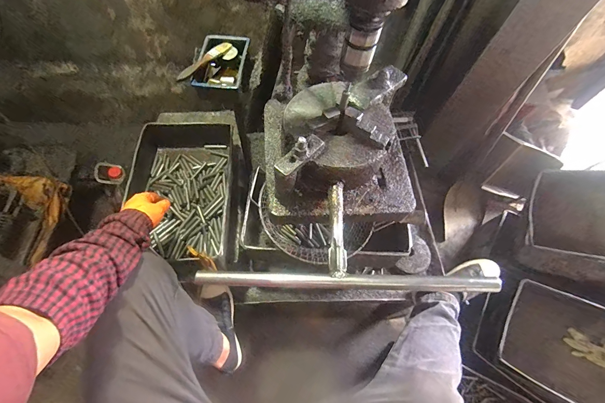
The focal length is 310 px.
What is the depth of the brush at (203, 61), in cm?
62.8
